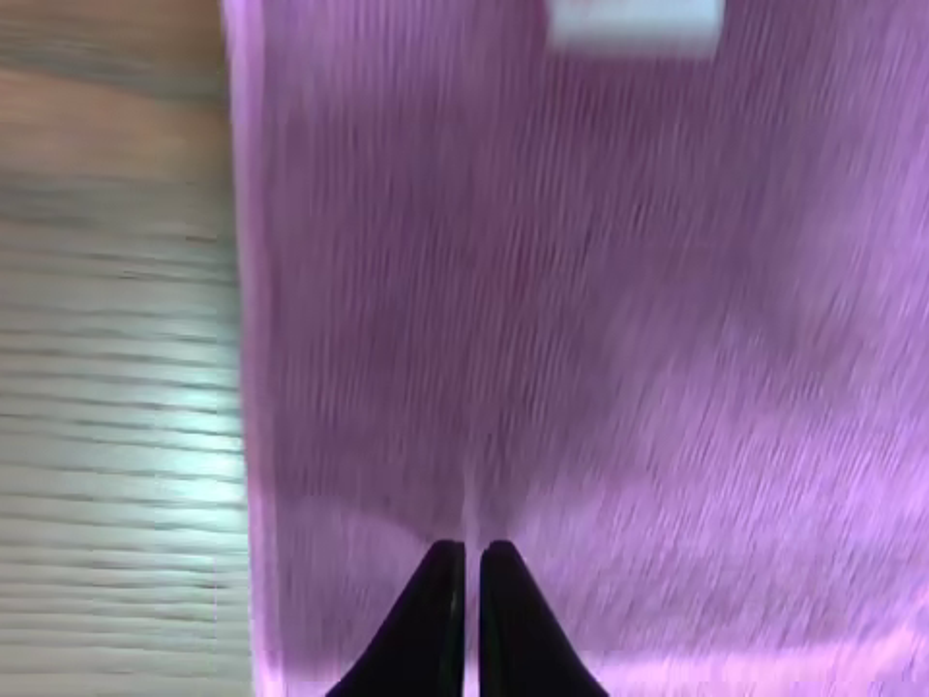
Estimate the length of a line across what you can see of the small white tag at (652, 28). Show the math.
Real size ≈ 2.4 cm
Opposite edges: (550, 28), (720, 28)
Size in the image = 720 - 550 = 170 px
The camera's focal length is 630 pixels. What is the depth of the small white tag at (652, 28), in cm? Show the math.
Distance from the camera = focal length * real size / size in the image = 630 * 2.4 / 170 = 8.9 cm
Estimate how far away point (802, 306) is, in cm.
9.5
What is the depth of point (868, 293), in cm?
9.6
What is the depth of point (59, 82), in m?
0.08
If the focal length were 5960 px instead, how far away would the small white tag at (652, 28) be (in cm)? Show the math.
Distance from the camera = focal length * real size / size in the image = 5960 * 2.4 / 170 = 84.1 cm
